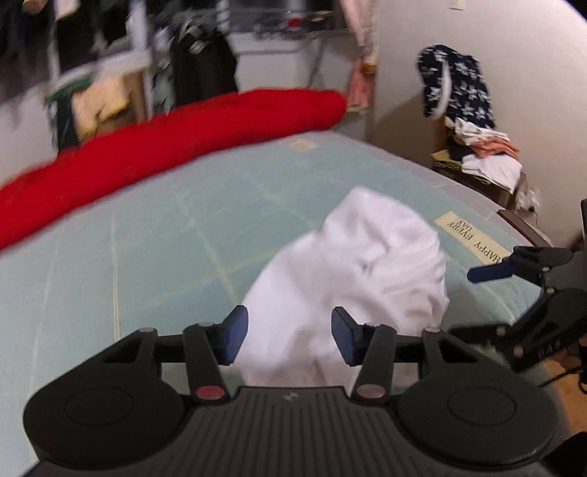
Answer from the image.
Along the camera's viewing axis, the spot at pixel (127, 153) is 23.1 in out.
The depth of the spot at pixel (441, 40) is 40.5 in.
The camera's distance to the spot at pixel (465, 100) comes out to 35.6 in.
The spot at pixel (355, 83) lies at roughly 69.1 in from the camera.
